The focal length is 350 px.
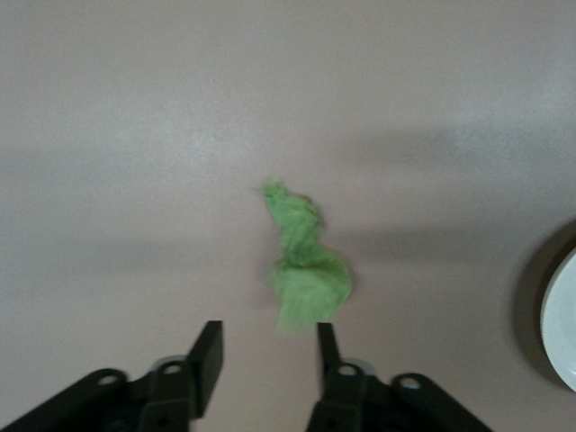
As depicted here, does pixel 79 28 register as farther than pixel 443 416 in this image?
Yes

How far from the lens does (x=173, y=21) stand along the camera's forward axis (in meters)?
0.306

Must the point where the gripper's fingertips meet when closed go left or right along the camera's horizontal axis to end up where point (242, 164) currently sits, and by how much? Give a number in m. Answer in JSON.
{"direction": "left", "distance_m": 0.035}

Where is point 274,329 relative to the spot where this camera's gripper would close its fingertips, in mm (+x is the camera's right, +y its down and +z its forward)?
(-7, 52, 197)

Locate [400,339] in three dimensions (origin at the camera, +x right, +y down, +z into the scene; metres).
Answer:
(0.112, 0.123, 0.356)

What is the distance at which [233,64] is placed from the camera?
0.310 meters

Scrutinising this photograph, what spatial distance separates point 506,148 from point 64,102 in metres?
0.411

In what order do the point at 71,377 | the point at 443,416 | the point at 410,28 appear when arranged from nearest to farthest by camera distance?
1. the point at 443,416
2. the point at 410,28
3. the point at 71,377

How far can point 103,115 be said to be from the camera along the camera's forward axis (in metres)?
0.325

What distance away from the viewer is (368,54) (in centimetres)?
30.3

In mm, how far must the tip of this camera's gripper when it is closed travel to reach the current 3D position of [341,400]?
70

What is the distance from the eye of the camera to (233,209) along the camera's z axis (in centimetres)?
33.7

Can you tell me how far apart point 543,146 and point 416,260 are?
0.152 metres

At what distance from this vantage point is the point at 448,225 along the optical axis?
33.0 centimetres

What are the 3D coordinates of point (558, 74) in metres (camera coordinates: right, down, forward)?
(0.231, -0.126, 0.298)

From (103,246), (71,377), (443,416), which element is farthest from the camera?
(71,377)

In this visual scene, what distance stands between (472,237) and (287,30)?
0.255m

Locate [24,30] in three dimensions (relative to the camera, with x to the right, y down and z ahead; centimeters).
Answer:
(-24.0, -17.1, 31.4)

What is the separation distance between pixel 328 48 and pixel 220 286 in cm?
24.7

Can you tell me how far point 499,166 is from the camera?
317 mm

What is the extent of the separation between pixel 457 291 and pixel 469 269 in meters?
0.024

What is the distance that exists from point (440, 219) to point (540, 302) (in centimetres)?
13.4

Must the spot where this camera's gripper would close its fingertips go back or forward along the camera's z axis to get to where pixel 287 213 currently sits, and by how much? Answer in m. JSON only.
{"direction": "forward", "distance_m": 0.168}

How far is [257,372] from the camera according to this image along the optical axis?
0.372 meters

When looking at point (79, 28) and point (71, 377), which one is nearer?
point (79, 28)

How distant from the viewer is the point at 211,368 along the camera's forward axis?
142mm

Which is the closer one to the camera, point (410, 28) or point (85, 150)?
point (410, 28)
